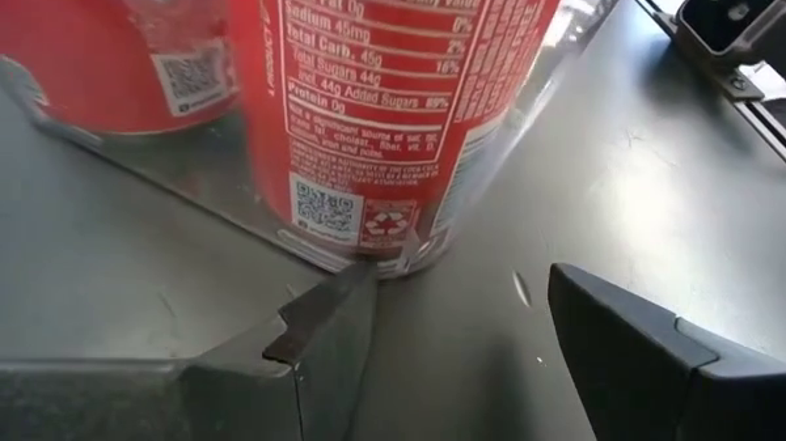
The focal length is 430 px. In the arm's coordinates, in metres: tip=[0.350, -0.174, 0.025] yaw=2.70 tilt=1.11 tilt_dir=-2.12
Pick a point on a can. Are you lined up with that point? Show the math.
Can: at (394, 101)
Going straight down, the gripper lands at: (447, 315)
Offset right in the image ≈ -0.025 m
Offset up in the image ≈ -0.003 m
Image right, in the arm's axes = (cos(yaw), sin(yaw)) = (cos(2.70), sin(2.70)) = (-0.904, 0.427)
Image up, in the arm's axes = (-sin(yaw), cos(yaw)) = (-0.427, -0.904)
Move = offset right × image right + offset up × image up = -0.025 × (-0.904, 0.427) + (-0.003) × (-0.427, -0.904) = (0.024, -0.008) m
Goal = tip + move = (0.350, -0.174) + (0.024, -0.008) = (0.374, -0.182) m
Length of the move = √(0.024² + (-0.008)²) = 0.025 m
Lined up (within 0.02 m)? 0.025 ≥ 0.02, so no
